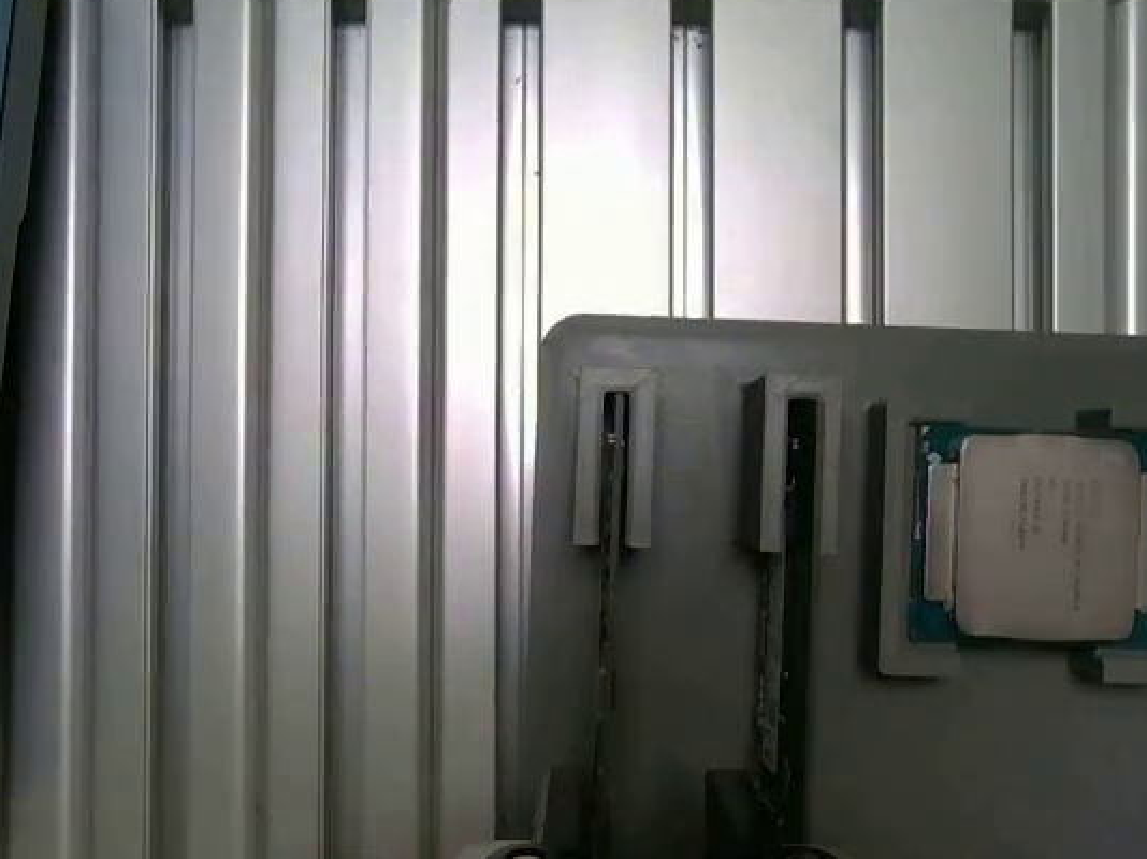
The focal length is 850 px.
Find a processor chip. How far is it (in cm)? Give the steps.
Pixel: (1034, 537)
Opposite edges: (1045, 641), (1051, 435)
Size in pixels = √((1051 - 1045)² + (641 - 435)²) = 206 px
Real size ≈ 4.3 cm
Distance from the camera = focal length × real size / size in pixels = 850 × 4.3 / 206 = 17.7 cm
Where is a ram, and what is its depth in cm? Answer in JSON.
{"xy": [776, 662], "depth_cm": 17.4}
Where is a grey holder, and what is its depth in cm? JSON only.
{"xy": [1012, 812], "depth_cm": 18.5}
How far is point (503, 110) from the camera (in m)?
0.200
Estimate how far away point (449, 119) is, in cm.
19.8
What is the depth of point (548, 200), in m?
0.197
